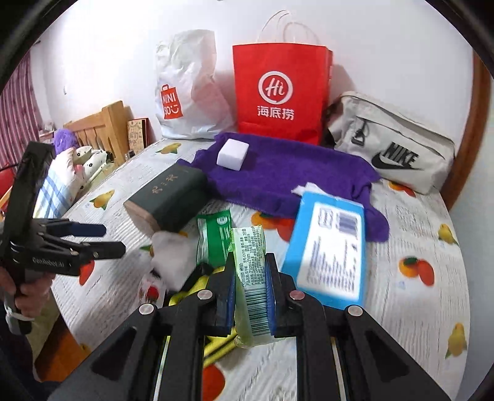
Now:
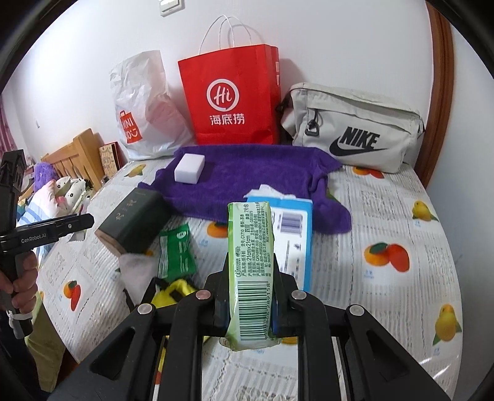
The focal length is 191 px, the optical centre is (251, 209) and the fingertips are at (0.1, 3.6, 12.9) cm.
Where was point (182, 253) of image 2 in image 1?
[224, 240]
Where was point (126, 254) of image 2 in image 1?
[161, 232]
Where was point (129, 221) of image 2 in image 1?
[170, 197]
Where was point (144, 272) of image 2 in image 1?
[180, 254]
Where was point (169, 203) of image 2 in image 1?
[212, 185]
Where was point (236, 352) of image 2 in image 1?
[276, 350]
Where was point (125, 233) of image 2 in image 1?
[163, 209]
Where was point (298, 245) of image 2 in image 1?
[355, 246]
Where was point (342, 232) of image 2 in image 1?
[380, 242]
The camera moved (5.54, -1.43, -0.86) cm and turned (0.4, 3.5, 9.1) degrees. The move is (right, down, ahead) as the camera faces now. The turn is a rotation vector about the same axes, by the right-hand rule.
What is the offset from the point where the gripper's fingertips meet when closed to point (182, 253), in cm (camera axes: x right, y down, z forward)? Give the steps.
Match in image 1: (224, 240)
Lens distortion: too large to triangulate
Depth by eye ≈ 25.9 cm
Right of the camera ≈ -9.9 cm
Down from the camera ≈ 6.4 cm
Offset = (right, down, depth) − fingertips = (-9.9, 6.4, 25.9) − (0.1, 3.6, 12.9) = (-10.0, 2.8, 13.0) cm
Would the fingertips close on that exact spot? no
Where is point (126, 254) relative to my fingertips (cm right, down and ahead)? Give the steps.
Match in image 1: (161, 232)
Lens distortion: too large to triangulate
Depth by eye ≈ 21.9 cm
Right of the camera ≈ -17.4 cm
Down from the camera ≈ 6.3 cm
Offset = (right, down, depth) − fingertips = (-17.4, 6.3, 21.9) − (0.1, 3.6, 12.9) = (-17.5, 2.7, 9.0) cm
Would the fingertips close on that exact spot? no
